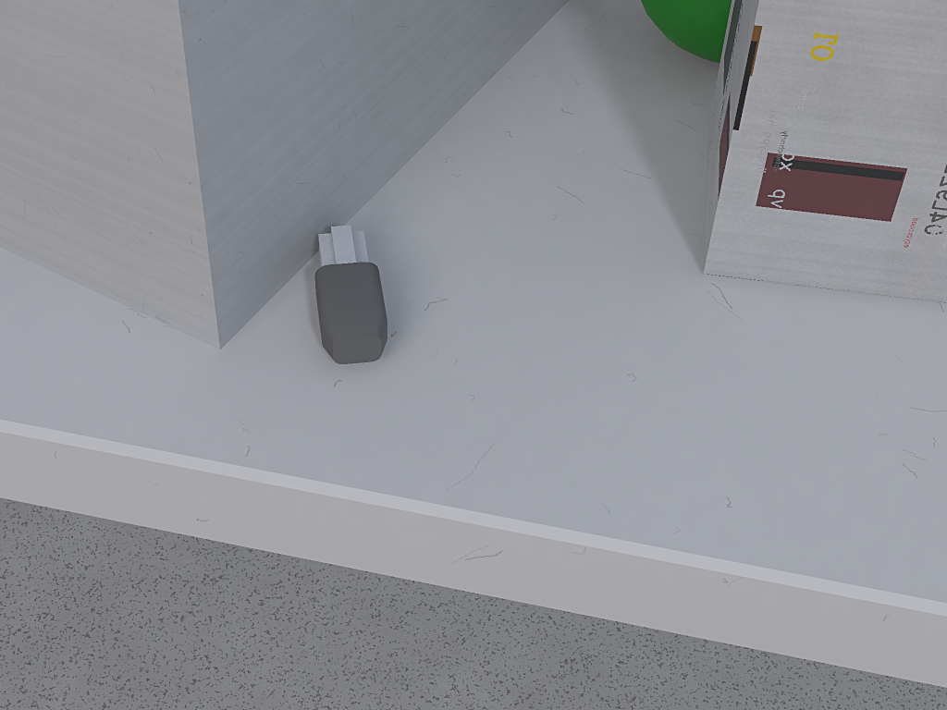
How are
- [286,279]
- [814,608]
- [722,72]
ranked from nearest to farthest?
[814,608], [286,279], [722,72]

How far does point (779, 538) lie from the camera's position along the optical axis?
0.327m

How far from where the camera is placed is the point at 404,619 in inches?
45.52

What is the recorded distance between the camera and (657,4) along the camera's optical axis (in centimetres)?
42.9

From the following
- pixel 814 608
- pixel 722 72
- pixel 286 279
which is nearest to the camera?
pixel 814 608

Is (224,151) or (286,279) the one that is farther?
(286,279)

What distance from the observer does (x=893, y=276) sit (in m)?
0.378

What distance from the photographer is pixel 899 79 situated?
1.103 feet

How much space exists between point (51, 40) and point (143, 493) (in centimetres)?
10.6

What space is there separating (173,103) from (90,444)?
3.27 inches

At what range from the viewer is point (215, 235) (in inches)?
13.28

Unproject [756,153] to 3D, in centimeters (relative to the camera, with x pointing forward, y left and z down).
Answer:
(35.6, -6.8, -4.9)

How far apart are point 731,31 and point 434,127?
88mm

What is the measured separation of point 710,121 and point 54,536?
0.902 meters

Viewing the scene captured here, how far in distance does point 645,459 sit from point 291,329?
0.094m

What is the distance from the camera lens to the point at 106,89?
1.047ft

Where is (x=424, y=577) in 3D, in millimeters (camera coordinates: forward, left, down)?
(347, 12, 52)

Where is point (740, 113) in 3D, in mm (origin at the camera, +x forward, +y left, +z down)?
(349, -63, -57)

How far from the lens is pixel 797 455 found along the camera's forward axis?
34.4 cm

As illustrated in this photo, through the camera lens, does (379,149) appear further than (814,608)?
Yes

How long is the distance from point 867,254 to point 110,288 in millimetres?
191

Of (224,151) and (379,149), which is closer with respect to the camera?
(224,151)

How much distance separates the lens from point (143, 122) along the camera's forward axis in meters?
0.320
